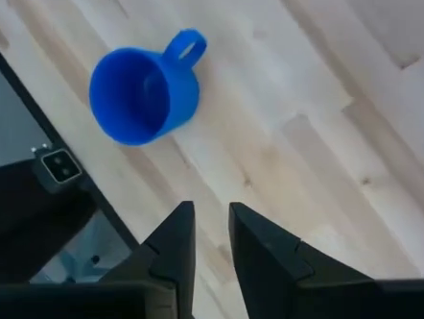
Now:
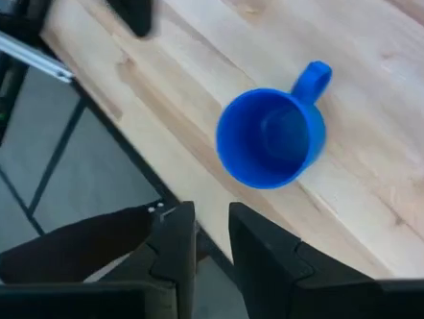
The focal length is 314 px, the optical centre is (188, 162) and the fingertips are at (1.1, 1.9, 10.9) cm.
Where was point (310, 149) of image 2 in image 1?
[170, 113]
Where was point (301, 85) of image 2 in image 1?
[171, 50]
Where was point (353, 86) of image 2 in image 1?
[228, 58]
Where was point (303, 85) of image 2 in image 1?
[173, 51]
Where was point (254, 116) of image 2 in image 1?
[128, 74]
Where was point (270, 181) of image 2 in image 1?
[139, 138]
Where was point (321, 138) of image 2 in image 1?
[194, 101]
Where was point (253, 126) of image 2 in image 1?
[127, 83]
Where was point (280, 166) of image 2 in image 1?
[151, 126]
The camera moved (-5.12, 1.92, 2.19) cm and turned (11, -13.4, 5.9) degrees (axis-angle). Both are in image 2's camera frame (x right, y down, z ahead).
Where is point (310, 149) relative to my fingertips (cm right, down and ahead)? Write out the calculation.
Match in image 1: (170, 113)
Lens distortion: small
With the camera's turn undone = (170, 113) rotated by (-11, 13.4, -5.9) degrees = (242, 172)
Parallax in x = 242 − 310 = -68 px
Pixels from centre = 242 − 188 = 54 px
Depth = (focal length × move right − pixels from centre × move ahead) / parallax = (314 × (-5.12) − 54 × 2.19) / (-68) = (-1607.68 − 118.26) / (-68) = -1725.94 / (-68) = 25.4 cm
Right of the camera = (x − centre x) × depth / focal length = (310 − 188) × 25.4 / 314 = 9.9 cm
Down from the camera = (y − centre y) × depth / focal length = (149 − 162) × 25.4 / 314 = -1.1 cm
Offset = (right, down, depth) − fingertips = (9.9, -1.1, 25.4) − (1.1, 1.9, 10.9) = (8.8, -3.0, 14.5) cm
Between the fingers? no
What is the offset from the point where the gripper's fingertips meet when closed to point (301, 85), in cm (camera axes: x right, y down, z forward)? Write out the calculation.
Match in image 1: (171, 50)
Lens distortion: small
With the camera's turn undone = (171, 50) rotated by (-11, 13.4, -5.9) degrees = (236, 112)
Parallax in x = 236 − 301 = -65 px
Pixels from centre = 236 − 188 = 48 px
Depth = (focal length × move right − pixels from centre × move ahead) / parallax = (314 × (-5.12) − 48 × 2.19) / (-65) = (-1607.68 − 105.12) / (-65) = -1712.8 / (-65) = 26.4 cm
Right of the camera = (x − centre x) × depth / focal length = (301 − 188) × 26.4 / 314 = 9.5 cm
Down from the camera = (y − centre y) × depth / focal length = (85 − 162) × 26.4 / 314 = -6.5 cm
Offset = (right, down, depth) − fingertips = (9.5, -6.5, 26.4) − (1.1, 1.9, 10.9) = (8.4, -8.4, 15.5) cm
Between the fingers? no
